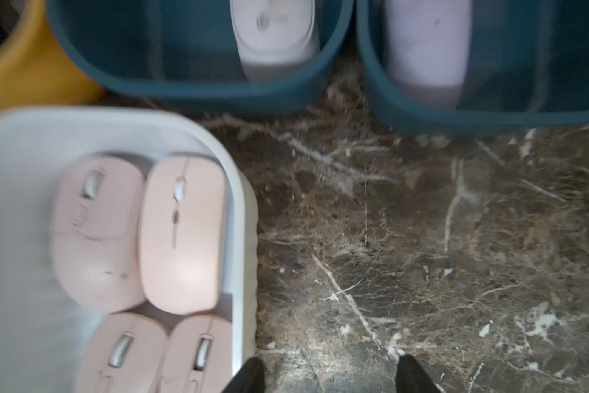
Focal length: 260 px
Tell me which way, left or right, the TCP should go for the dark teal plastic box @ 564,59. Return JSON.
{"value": "right"}
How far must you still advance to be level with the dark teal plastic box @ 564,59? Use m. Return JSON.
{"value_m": 0.151}
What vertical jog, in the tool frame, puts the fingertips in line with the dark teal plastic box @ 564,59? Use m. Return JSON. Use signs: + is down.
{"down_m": -0.106}
